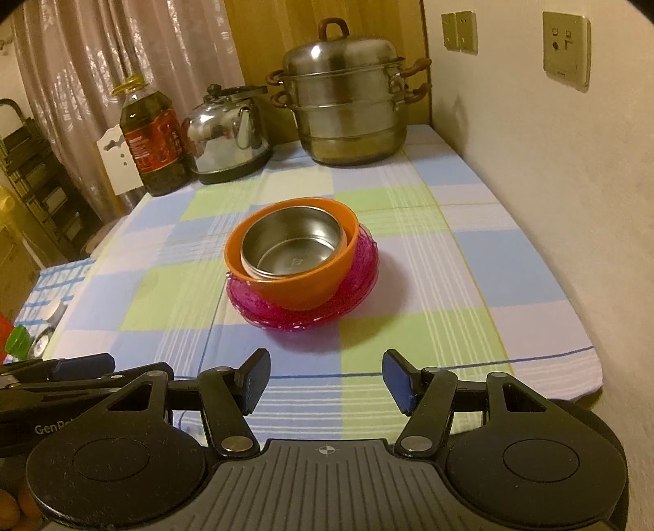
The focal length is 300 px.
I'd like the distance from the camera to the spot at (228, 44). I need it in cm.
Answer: 120.9 centimeters
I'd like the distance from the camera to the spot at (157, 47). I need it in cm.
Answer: 114.1 centimeters
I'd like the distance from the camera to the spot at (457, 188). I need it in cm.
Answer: 49.8 centimeters
